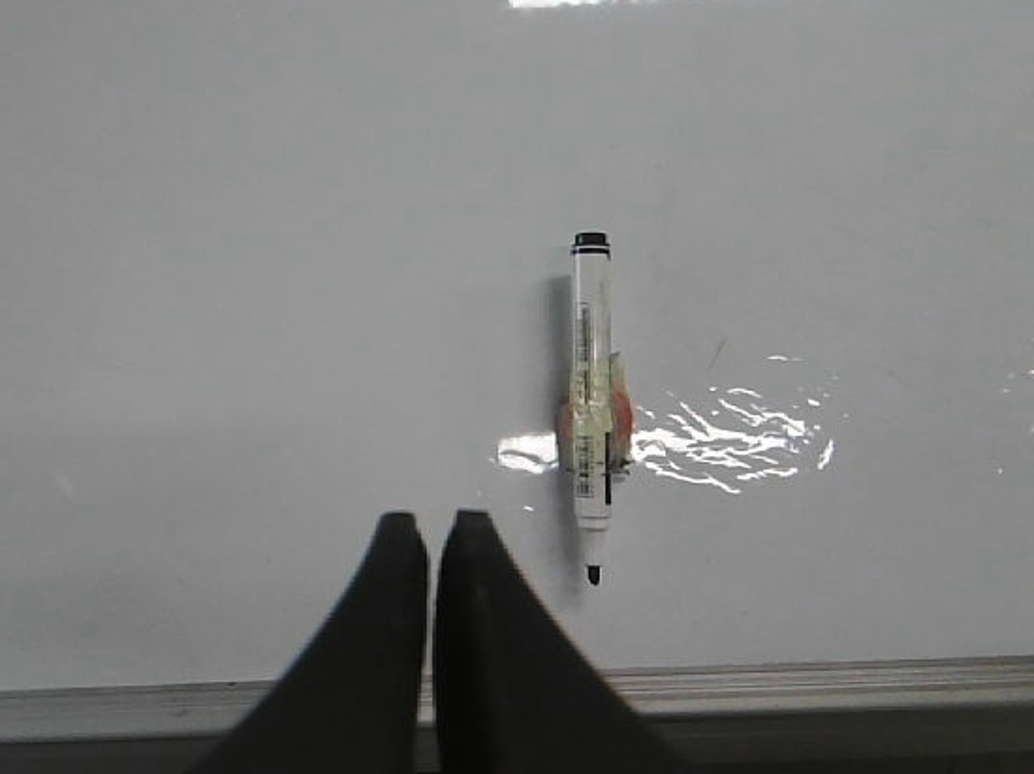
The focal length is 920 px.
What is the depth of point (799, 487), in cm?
37.9
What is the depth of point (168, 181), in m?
0.393
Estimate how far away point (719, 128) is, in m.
0.399
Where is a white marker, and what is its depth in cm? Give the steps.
Location: (593, 423)
Edge pixels: (588, 233), (595, 584)
Span in the image = √((595 - 588)² + (584 - 233)²) = 351 px
Real span ≈ 13.6 cm
Depth = focal length × real span / span in the image = 920 × 13.6 / 351 = 35.6 cm
